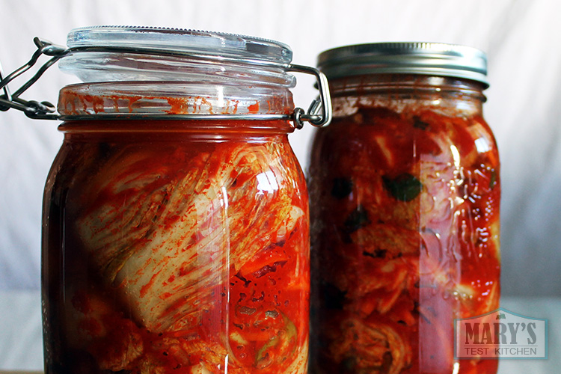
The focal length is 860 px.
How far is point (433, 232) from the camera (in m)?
0.438
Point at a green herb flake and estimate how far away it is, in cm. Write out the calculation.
Pixel: (403, 186)
Edge pixels: (384, 183), (421, 189)
Apparent size = √((421 − 384)² + (189 − 183)²) = 37 px
True size ≈ 1.9 cm
Depth = focal length × true size / apparent size = 860 × 1.9 / 37 = 44.2 cm
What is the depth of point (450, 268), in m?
0.443
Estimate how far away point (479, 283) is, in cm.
45.3
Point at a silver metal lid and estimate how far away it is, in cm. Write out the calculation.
Pixel: (405, 60)
Edge pixels: (318, 58), (485, 61)
Apparent size = √((485 − 318)² + (61 − 58)²) = 167 px
True size ≈ 8.7 cm
Depth = focal length × true size / apparent size = 860 × 8.7 / 167 = 44.8 cm
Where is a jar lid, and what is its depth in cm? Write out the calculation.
Pixel: (175, 55)
Edge pixels: (67, 53), (289, 62)
Apparent size = √((289 − 67)² + (62 − 53)²) = 222 px
True size ≈ 10.0 cm
Depth = focal length × true size / apparent size = 860 × 10.0 / 222 = 38.7 cm
